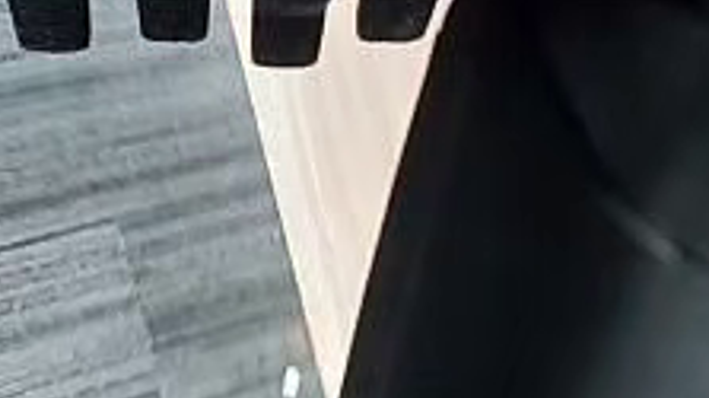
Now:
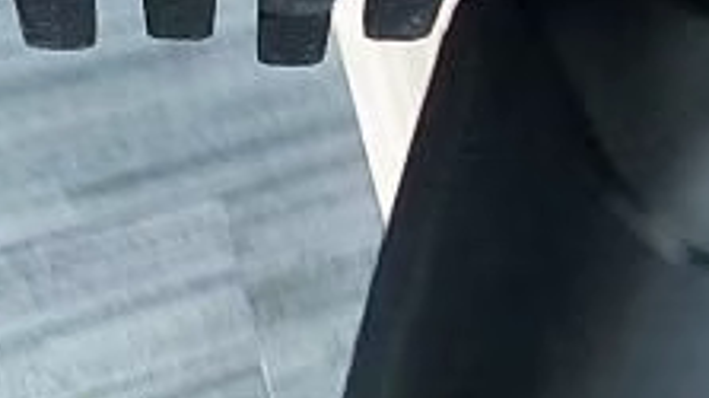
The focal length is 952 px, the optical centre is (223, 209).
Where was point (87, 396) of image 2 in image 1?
out of view
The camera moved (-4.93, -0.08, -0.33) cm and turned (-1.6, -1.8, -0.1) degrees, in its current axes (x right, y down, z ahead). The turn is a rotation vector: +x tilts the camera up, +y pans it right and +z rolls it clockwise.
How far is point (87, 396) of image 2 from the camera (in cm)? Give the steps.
Same point in image 1: out of view, so can't triangulate
Depth ≈ 62.5 cm
